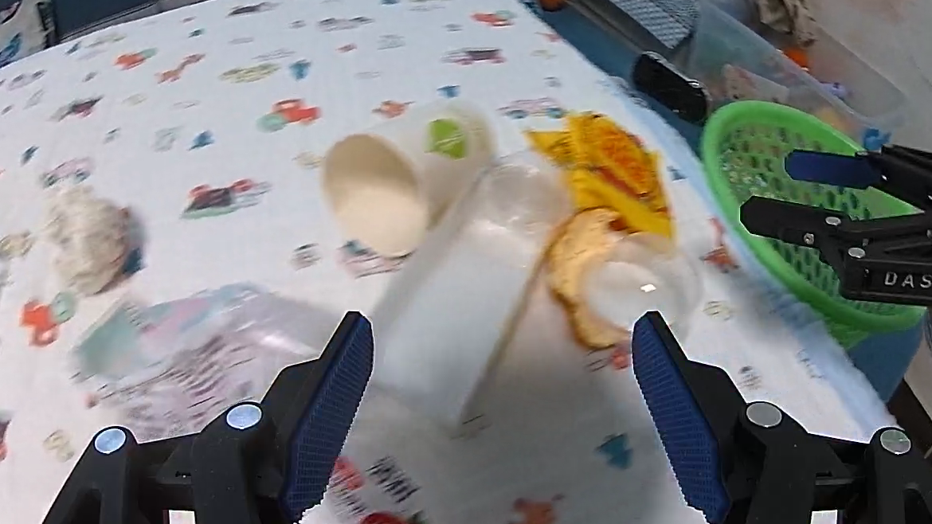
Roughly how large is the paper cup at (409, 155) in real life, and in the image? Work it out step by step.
Actual size ≈ 9.7 cm
Endpoints: (345, 230), (457, 101)
Apparent size = sqrt((457 - 345)^2 + (230 - 101)^2) = 171 px
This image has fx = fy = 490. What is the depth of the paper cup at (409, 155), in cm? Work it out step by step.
Depth = focal length * actual size / apparent size = 490 * 9.7 / 171 = 27.8 cm
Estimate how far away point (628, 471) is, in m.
0.194
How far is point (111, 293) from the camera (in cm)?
20.8
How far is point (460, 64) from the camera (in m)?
0.413
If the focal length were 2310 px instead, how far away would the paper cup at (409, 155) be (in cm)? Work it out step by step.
Depth = focal length * actual size / apparent size = 2310 * 9.7 / 171 = 131.0 cm
